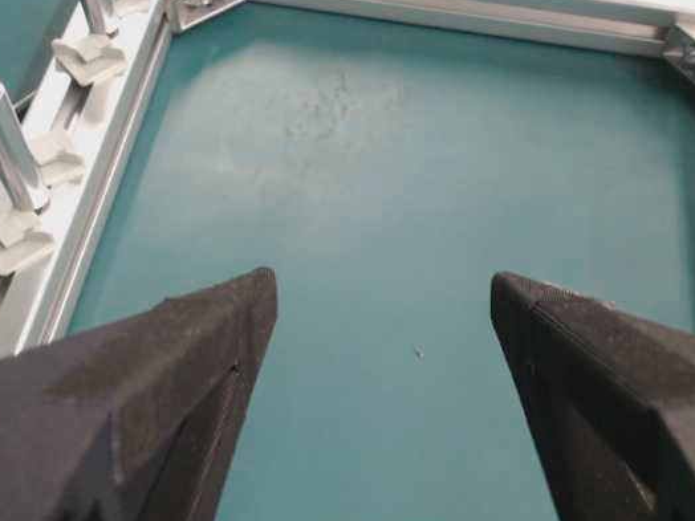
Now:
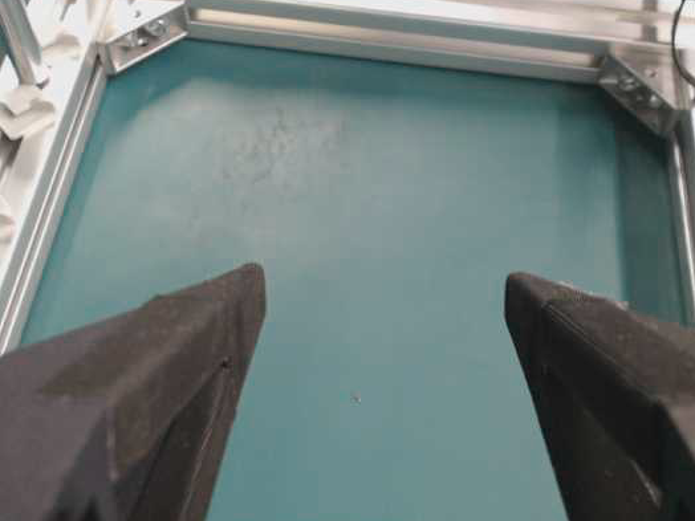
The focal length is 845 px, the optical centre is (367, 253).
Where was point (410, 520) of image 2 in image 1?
[470, 475]
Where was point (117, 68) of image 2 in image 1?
[182, 26]
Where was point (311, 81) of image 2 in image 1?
[373, 46]
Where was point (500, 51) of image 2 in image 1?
[564, 20]
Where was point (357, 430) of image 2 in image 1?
[417, 384]
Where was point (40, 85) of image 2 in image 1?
[110, 35]
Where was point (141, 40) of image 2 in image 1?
[206, 0]
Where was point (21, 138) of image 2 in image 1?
[91, 85]
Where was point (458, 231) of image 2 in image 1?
[520, 195]
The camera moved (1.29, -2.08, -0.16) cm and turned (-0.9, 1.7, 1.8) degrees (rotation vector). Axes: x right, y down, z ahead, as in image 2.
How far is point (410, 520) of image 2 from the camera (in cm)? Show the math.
Match in image 1: (470, 475)
Lens distortion: small
Without the rotation = (470, 475) rotated by (0.9, -1.7, -1.8) degrees = (451, 457)
Disparity in y = 457 - 520 = -63 px
Pixels from centre = 457 - 253 = 204 px
Depth = (focal length × move down - pixels from centre × move ahead) / disparity = (845 × (-2.08) - 204 × (-0.16)) / (-63) = (-1757.6 - (-32.64)) / (-63) = -1724.96 / (-63) = 27.4 cm
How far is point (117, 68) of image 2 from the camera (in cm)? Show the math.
Match in image 1: (182, 26)
Lens distortion: small
Without the rotation = (182, 26) rotated by (0.9, -1.7, -1.8) degrees = (147, 16)
Disparity in y = 16 - 68 = -52 px
Pixels from centre = 16 - 253 = -237 px
Depth = (focal length × move down - pixels from centre × move ahead) / disparity = (845 × (-2.08) - (-237) × (-0.16)) / (-52) = (-1757.6 - 37.92) / (-52) = -1795.52 / (-52) = 34.5 cm
